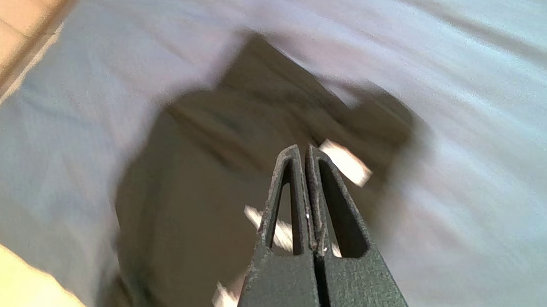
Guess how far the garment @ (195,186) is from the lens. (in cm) ~32.6 cm
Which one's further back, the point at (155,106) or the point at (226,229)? the point at (155,106)
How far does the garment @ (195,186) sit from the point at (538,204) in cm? ~35.1 cm
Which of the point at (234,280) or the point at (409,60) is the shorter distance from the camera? the point at (234,280)
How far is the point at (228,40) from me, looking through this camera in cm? ~39.1 cm
